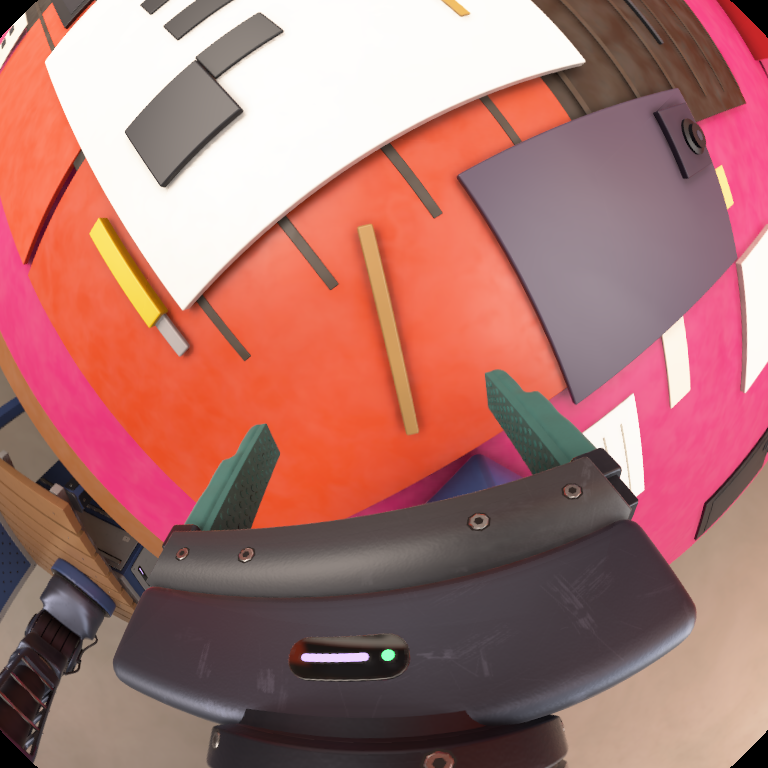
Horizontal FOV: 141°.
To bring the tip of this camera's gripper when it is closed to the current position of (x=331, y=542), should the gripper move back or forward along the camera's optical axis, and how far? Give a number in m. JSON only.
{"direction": "back", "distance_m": 0.094}

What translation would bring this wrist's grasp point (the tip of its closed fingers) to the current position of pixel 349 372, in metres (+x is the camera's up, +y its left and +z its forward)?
(0.026, 0.025, 0.109)

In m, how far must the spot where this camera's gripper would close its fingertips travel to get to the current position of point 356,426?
0.13

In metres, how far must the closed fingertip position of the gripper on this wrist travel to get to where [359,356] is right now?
0.11

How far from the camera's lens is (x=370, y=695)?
28 mm

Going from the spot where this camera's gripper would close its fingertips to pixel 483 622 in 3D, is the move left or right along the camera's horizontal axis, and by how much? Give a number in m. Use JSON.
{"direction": "right", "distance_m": 0.018}

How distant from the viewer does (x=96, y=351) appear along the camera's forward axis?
0.789 feet

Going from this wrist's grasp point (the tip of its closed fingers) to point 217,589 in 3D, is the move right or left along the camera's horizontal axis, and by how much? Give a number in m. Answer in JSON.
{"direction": "left", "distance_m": 0.031}

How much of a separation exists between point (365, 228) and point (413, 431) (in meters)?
0.17

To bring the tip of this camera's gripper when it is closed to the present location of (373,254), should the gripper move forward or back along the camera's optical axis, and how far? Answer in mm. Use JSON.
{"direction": "forward", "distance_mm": 62}

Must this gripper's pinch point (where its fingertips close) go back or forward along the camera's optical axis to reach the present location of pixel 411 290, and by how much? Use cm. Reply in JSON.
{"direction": "forward", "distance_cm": 8.3}

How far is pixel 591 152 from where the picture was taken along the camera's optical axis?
0.17 metres

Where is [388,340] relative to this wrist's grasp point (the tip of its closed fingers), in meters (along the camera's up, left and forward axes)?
(0.050, -0.007, 0.088)

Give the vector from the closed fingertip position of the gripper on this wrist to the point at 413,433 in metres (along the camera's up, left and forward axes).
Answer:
(-0.028, -0.030, 0.123)

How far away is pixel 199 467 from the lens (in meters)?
0.30

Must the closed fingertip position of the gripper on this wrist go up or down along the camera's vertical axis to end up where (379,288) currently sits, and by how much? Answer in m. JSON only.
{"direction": "up", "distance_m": 0.087}

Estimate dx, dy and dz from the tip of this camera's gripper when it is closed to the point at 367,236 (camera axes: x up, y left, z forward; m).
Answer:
(0.123, 0.008, 0.057)

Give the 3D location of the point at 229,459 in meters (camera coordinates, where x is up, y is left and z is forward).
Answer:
(-0.033, 0.068, 0.123)
